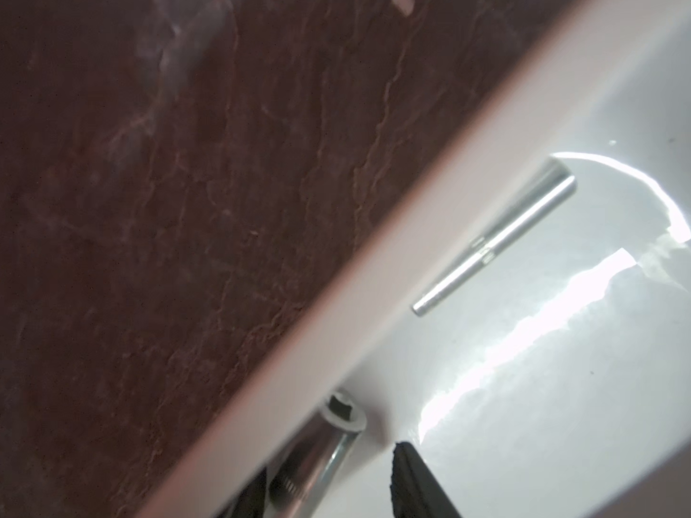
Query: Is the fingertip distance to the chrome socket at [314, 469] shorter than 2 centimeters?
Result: yes
